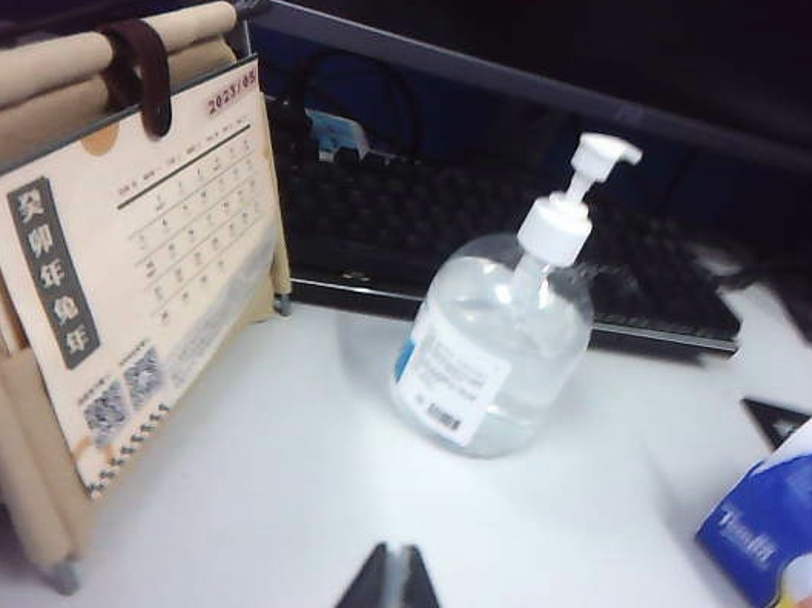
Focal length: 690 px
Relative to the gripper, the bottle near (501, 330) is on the right.
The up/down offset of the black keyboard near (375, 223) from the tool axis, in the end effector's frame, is 103 mm down.
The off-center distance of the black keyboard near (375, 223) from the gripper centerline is 50 mm to the left.
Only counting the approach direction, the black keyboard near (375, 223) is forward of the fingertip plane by 335 mm.
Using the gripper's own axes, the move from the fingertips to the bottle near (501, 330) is 24 mm to the right, 100 mm down and 208 mm forward.
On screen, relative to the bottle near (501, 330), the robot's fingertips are lower.
